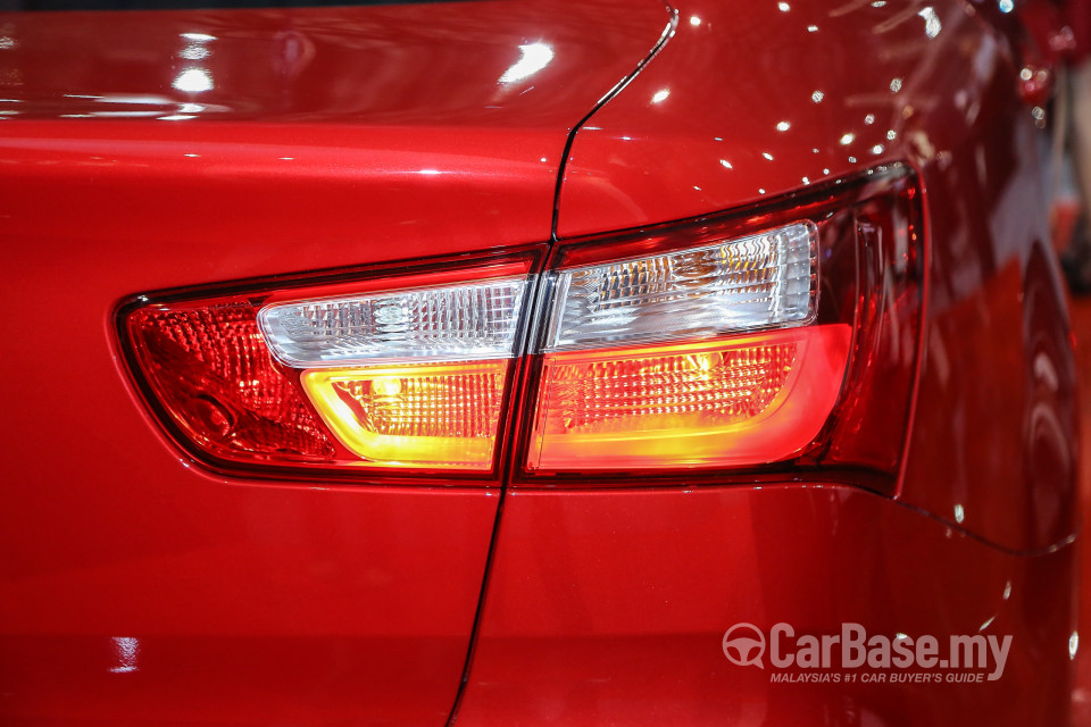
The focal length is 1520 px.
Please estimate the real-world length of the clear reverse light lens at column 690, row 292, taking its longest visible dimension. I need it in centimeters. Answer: It measures roughly 18.5 centimeters.
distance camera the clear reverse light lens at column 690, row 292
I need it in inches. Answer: Its depth is about 40.7 inches.
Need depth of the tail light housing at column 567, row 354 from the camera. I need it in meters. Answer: Roughly 1.042 meters.
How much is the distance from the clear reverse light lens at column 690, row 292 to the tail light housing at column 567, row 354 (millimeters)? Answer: About 94 millimeters.
